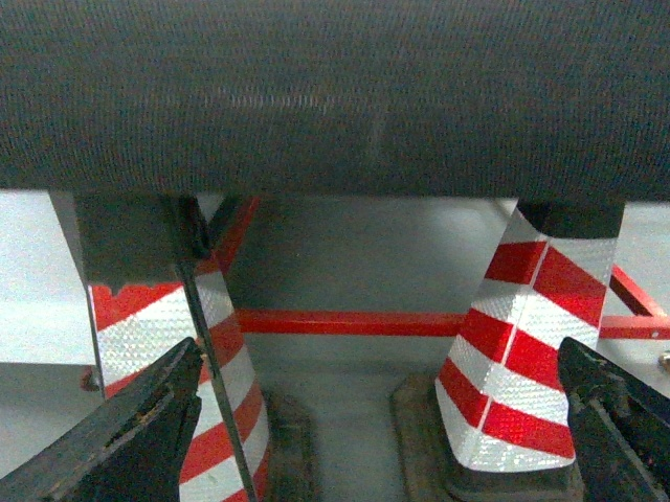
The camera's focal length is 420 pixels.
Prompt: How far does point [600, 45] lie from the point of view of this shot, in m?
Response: That's 0.118 m.

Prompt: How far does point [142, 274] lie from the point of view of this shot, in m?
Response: That's 0.392 m.

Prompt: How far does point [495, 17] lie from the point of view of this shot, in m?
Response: That's 0.114 m.

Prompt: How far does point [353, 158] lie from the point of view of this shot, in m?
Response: That's 0.130 m.

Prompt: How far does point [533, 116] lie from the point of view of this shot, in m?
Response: That's 0.124 m.

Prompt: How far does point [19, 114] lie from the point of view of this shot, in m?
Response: That's 0.121 m.

